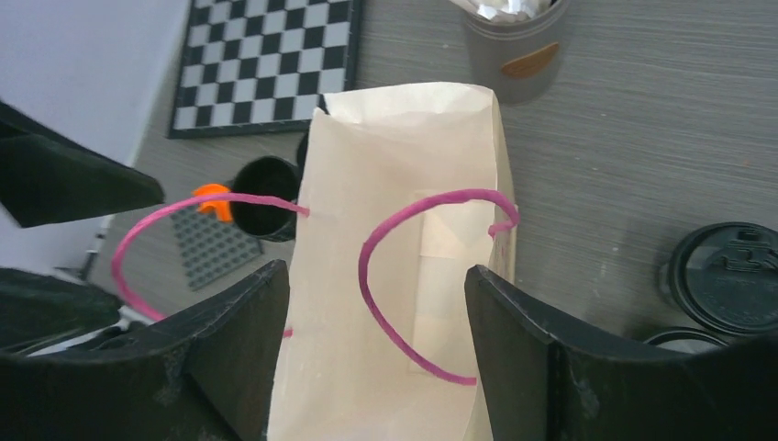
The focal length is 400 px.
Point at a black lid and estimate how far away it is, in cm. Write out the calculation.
Position in the image: (722, 279)
Opposite edges: (723, 223), (723, 332)
Apparent span = 332 − 223 = 109 px
Real span ≈ 8.4 cm
Distance from the camera = focal length × real span ÷ apparent span = 400 × 8.4 ÷ 109 = 30.8 cm
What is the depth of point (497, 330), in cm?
10.7
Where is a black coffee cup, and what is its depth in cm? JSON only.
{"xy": [268, 176], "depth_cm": 45.6}
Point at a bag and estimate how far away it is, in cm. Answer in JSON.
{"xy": [406, 141], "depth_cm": 26.7}
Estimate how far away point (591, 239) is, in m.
0.431
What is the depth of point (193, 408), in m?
0.075
